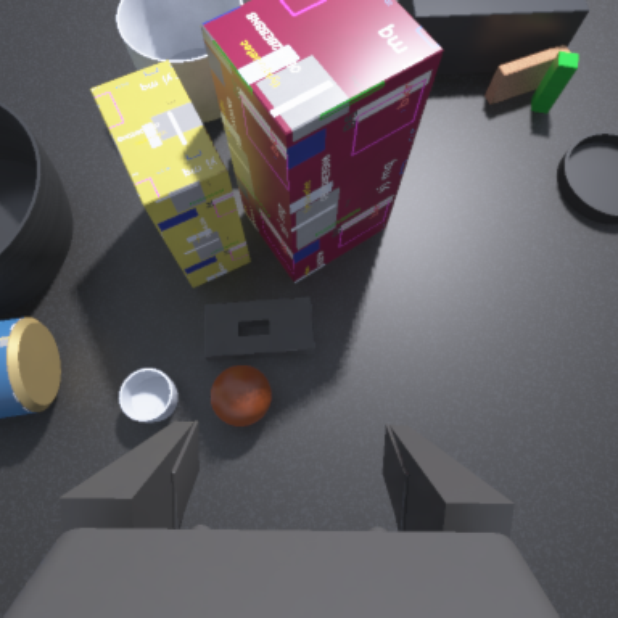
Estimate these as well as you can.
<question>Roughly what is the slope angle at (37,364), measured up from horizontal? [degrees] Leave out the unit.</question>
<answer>90</answer>
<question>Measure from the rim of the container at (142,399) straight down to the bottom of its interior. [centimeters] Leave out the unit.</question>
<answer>1.9</answer>
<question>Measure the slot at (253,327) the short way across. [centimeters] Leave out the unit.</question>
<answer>1.2</answer>
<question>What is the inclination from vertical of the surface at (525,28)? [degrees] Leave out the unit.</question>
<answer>0</answer>
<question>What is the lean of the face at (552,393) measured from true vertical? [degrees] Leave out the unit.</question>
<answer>90</answer>
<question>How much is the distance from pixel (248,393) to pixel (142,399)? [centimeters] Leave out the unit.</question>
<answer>8.9</answer>
